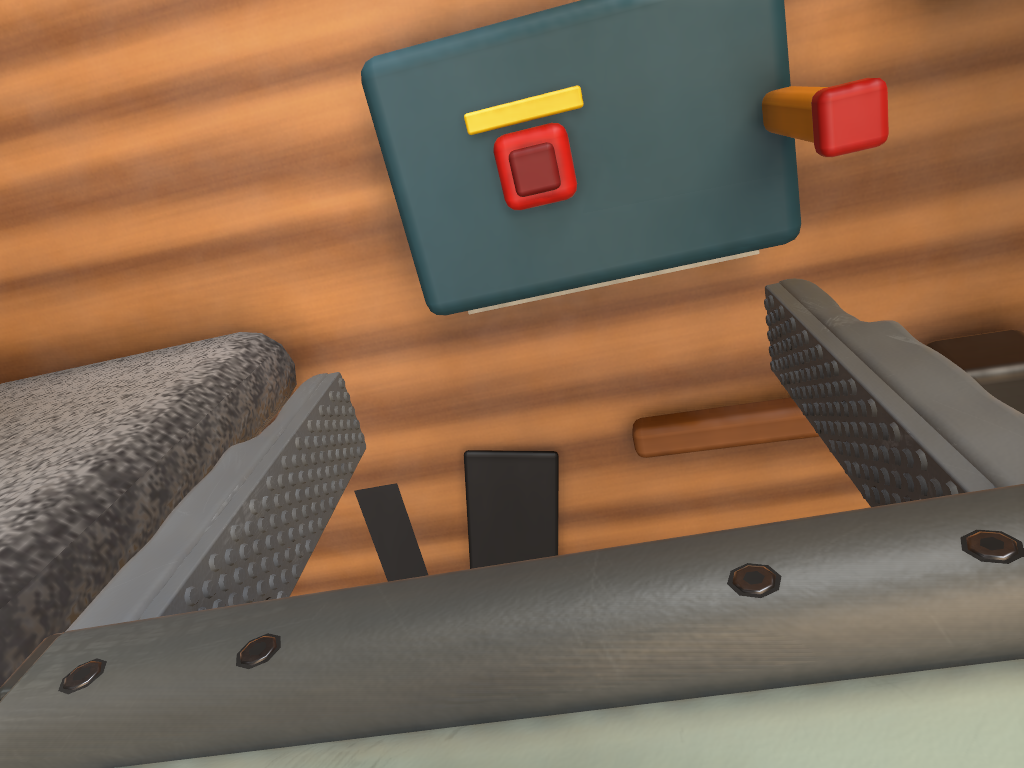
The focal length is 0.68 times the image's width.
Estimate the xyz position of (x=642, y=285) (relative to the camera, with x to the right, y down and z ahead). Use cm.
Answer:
(9.8, -7.4, 52.8)

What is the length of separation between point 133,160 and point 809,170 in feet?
1.596

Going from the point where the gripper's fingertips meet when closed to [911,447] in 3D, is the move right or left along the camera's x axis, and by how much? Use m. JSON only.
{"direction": "right", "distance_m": 0.047}

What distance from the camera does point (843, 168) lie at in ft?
1.597

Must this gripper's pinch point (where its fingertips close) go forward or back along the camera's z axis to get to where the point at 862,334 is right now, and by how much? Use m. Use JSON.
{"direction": "back", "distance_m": 0.053}

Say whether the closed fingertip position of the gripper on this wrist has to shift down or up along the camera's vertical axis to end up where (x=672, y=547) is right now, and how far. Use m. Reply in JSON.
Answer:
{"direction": "down", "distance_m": 0.020}

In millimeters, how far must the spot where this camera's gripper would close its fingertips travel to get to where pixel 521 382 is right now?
381

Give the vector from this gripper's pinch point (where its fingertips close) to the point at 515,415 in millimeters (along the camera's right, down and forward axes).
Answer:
(-8, 29, 393)

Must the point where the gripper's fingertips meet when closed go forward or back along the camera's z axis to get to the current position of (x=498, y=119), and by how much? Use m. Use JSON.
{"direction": "forward", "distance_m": 0.215}

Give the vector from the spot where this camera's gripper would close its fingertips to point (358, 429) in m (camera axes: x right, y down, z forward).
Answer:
(-0.053, 0.016, 0.008)

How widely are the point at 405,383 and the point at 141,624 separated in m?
0.493

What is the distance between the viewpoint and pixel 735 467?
1.916 feet

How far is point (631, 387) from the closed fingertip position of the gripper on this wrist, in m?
0.386

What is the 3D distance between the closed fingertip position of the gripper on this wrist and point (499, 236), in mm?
261

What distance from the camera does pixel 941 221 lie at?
496 mm

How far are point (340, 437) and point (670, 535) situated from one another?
487 millimetres

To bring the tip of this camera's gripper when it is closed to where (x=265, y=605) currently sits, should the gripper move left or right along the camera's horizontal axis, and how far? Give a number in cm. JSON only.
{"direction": "left", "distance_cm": 3.9}

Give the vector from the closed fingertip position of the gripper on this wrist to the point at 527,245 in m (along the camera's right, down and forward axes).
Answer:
(-0.001, -0.082, 0.246)

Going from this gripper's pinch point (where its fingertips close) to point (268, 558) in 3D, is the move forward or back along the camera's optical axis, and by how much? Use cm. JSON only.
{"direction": "back", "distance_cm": 5.1}

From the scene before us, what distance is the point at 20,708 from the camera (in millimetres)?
73
